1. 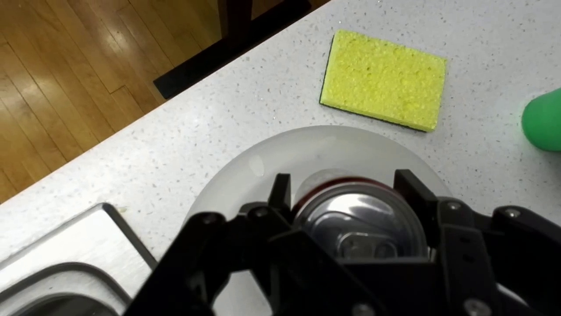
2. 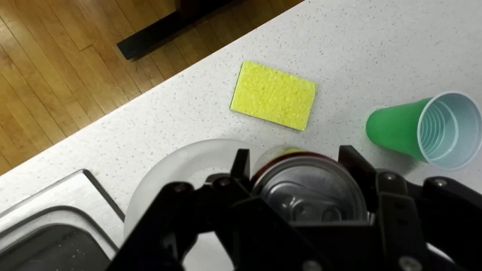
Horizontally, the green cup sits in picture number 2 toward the right.
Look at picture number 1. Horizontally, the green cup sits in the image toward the right.
